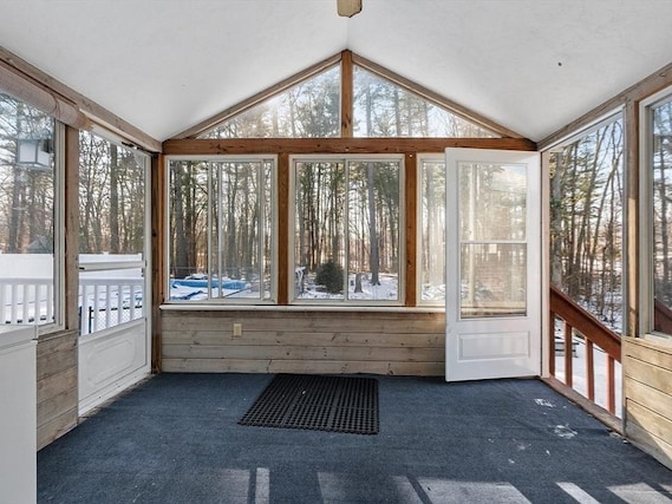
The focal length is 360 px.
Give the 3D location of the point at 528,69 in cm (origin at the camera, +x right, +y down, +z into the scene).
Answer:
(130, -123, 239)

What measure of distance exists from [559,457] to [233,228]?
3.01m

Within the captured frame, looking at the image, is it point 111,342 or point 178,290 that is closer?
point 111,342

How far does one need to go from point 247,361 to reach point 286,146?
206 centimetres

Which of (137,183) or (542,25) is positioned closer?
(542,25)

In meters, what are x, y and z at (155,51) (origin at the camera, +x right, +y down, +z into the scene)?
(-1.13, -1.26, 2.26)

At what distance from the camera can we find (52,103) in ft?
6.82

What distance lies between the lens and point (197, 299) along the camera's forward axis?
3.47 meters

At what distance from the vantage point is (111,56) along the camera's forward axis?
2.18 metres

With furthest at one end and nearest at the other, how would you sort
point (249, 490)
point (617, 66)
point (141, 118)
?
point (141, 118) → point (617, 66) → point (249, 490)

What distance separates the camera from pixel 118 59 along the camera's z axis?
2224mm

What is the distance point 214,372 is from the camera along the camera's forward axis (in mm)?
3389

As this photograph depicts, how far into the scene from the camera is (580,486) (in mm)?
1781

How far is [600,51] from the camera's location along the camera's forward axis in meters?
2.04

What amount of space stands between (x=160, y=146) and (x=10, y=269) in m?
1.71

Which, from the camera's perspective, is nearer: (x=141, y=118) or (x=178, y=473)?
(x=178, y=473)

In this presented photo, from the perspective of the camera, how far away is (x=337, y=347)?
11.0 ft

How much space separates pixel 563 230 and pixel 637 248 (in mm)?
1796

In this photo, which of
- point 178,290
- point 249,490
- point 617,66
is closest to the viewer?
point 249,490

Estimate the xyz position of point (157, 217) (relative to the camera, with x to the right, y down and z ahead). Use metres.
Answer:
(-1.67, -0.32, 3.39)

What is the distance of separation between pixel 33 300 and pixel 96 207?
32.1 inches

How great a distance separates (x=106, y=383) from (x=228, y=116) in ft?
8.24

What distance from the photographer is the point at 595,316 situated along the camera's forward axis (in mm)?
3204
